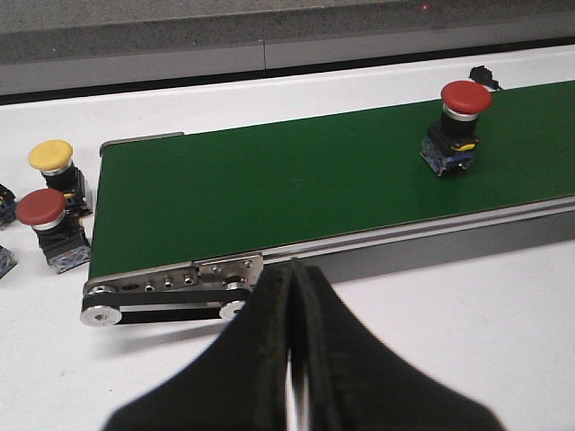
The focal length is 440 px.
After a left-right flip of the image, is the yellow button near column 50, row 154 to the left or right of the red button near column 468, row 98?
right
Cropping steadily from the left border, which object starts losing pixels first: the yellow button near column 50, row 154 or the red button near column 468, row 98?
the yellow button
